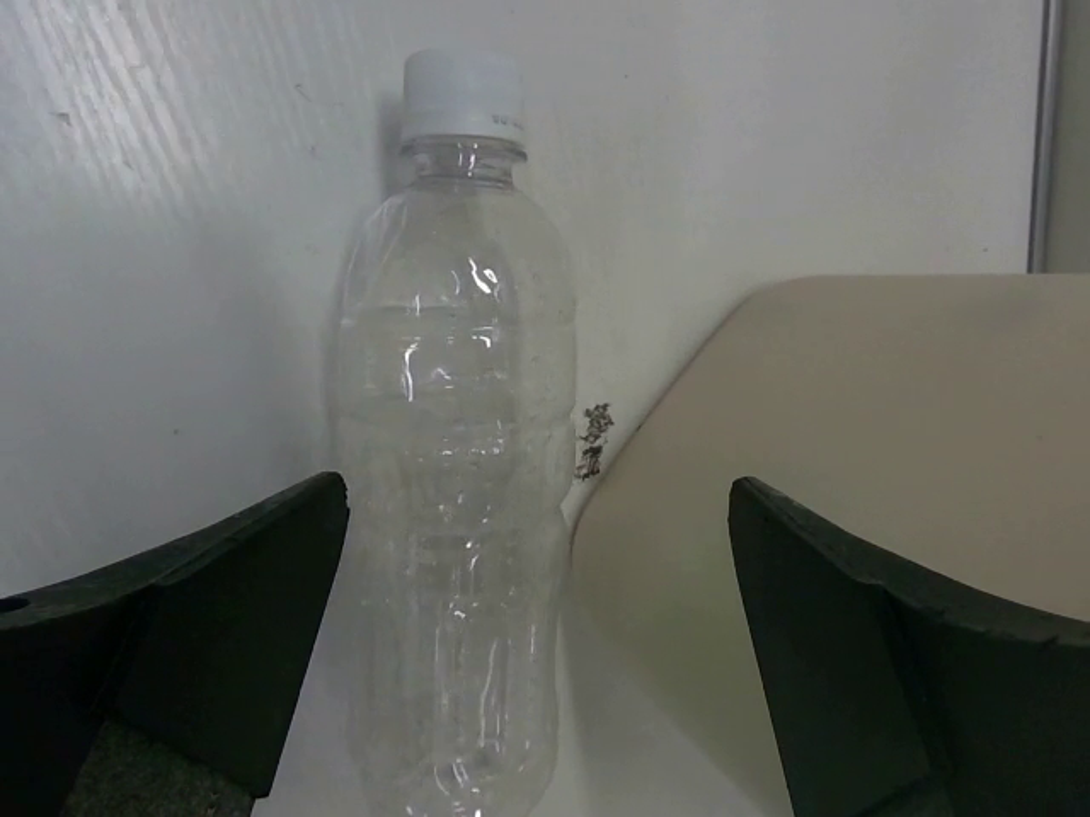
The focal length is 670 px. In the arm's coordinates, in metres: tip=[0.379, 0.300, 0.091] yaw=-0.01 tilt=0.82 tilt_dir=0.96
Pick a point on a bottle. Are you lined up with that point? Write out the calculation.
Bottle: pixel (498, 290)
Spot straight below the gripper: (417, 418)
Error right in the image ≈ 0.020 m
Error up in the image ≈ 0.040 m
Image right, in the arm's axes = (cos(yaw), sin(yaw)) = (cos(-0.01), sin(-0.01)) = (1.000, -0.010)
Image up, in the arm's axes = (-sin(yaw), cos(yaw)) = (0.010, 1.000)
Move = error right * image right + error up * image up = 0.020 * (1.000, -0.010) + 0.040 * (0.010, 1.000) = (0.020, 0.040) m
New position = tip + move = (0.379, 0.300) + (0.020, 0.040) = (0.399, 0.340) m
Distance to move = sqrt(0.020^2 + 0.040^2) = 0.045 m
Lined up (within 0.02 m)? 0.045 >= 0.02, so no
